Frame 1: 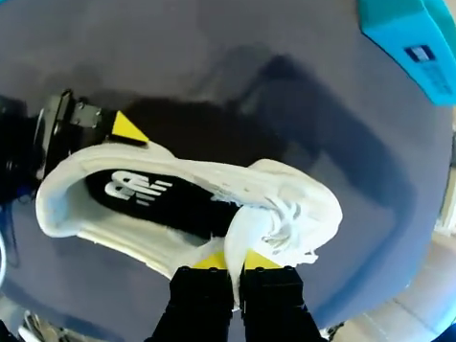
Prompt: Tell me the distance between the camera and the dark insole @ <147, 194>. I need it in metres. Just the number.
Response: 0.170

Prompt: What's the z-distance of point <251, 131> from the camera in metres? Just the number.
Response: 0.220

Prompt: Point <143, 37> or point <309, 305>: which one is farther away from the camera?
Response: point <309, 305>

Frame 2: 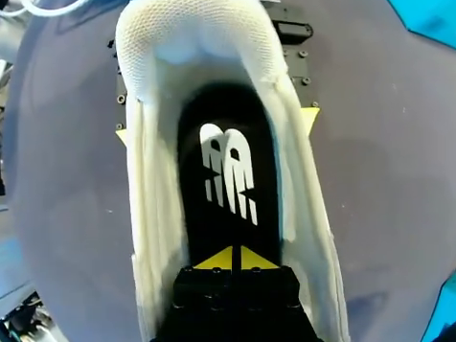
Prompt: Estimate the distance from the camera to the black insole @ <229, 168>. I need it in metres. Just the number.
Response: 0.110

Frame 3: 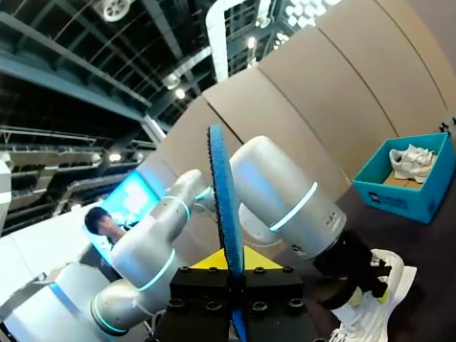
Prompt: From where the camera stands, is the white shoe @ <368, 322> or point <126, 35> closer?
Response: white shoe @ <368, 322>

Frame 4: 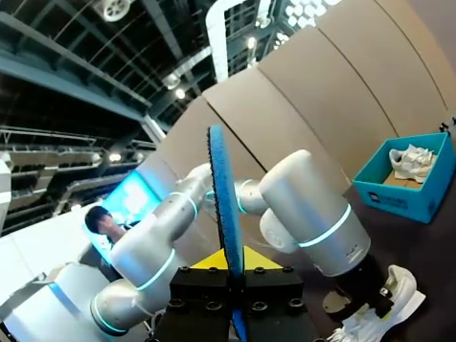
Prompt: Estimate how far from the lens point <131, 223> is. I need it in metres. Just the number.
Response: 1.858

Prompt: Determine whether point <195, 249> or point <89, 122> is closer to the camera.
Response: point <195, 249>

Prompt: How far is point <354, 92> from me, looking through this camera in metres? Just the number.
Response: 1.626

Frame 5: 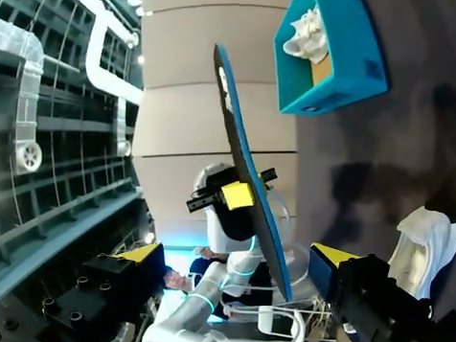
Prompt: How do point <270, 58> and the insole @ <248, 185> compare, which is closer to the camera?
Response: insole @ <248, 185>

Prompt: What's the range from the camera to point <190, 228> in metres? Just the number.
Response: 2.048

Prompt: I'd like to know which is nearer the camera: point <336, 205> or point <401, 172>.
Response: point <401, 172>

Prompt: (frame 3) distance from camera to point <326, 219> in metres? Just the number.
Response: 0.240

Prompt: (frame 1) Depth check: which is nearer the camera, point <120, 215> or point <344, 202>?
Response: point <120, 215>

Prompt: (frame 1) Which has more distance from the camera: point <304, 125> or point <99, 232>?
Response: point <304, 125>

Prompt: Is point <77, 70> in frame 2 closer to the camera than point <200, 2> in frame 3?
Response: Yes.

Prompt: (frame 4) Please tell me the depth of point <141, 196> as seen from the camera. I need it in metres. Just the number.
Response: 1.857

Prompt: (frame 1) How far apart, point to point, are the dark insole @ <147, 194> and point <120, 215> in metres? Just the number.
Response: 0.036

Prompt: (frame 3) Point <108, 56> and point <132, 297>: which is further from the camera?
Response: point <108, 56>

